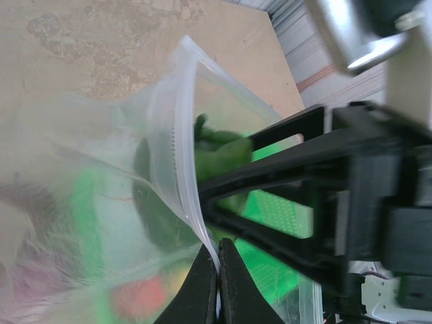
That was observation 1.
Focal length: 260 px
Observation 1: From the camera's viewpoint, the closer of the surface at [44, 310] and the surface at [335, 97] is the surface at [44, 310].
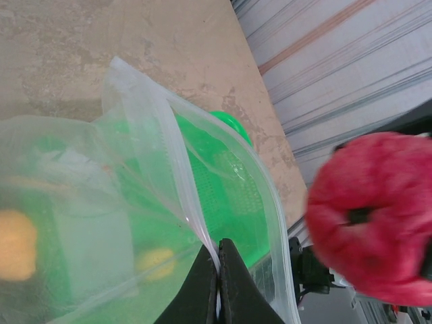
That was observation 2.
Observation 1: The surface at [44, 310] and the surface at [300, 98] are 754 millimeters apart.
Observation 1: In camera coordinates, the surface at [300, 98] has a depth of 785 millimeters.
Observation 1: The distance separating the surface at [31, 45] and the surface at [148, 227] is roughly 327 millimeters.
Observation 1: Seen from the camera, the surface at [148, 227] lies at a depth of 402 millimeters.
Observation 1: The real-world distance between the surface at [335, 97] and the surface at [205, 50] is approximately 423 millimeters.
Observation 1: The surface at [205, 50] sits 607 millimeters from the camera.
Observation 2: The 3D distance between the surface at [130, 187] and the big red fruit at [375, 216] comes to 383 millimeters.
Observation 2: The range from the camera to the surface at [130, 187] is 425 millimeters.
